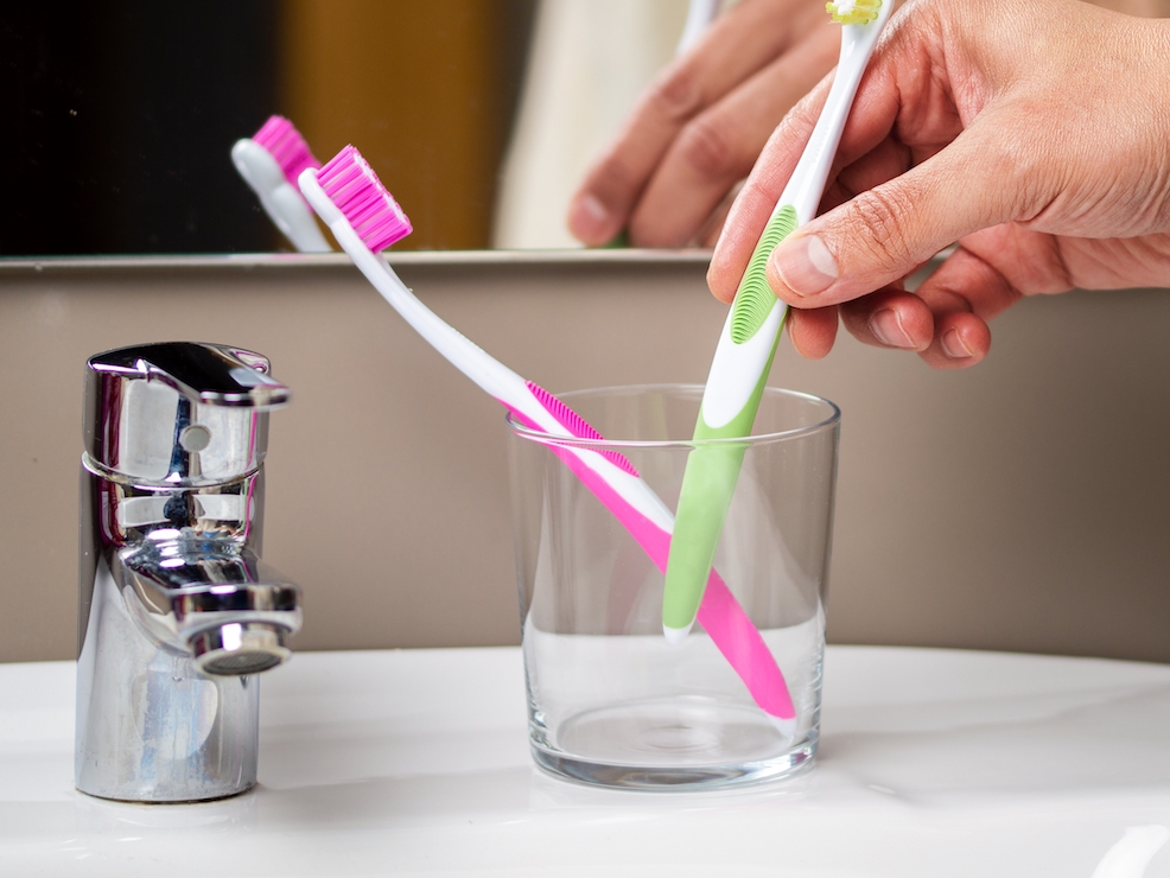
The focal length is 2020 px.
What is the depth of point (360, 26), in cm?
57.3
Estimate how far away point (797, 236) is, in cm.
46.5
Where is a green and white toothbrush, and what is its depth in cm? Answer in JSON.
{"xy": [754, 291], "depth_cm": 47.5}
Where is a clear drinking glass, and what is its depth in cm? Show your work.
Position in the image: (621, 598)
Edges: (644, 787), (701, 388)
Apparent size = √((701 - 644)² + (787 - 388)²) = 403 px
True size ≈ 9.7 cm
Depth = focal length · true size / apparent size = 2020 · 9.7 / 403 = 48.6 cm
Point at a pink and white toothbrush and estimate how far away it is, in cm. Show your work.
Position in the image: (538, 409)
Edges: (313, 171), (793, 724)
Apparent size = √((793 - 313)² + (724 - 171)²) = 732 px
True size ≈ 17.6 cm
Depth = focal length · true size / apparent size = 2020 · 17.6 / 732 = 48.6 cm
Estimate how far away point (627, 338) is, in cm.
59.2
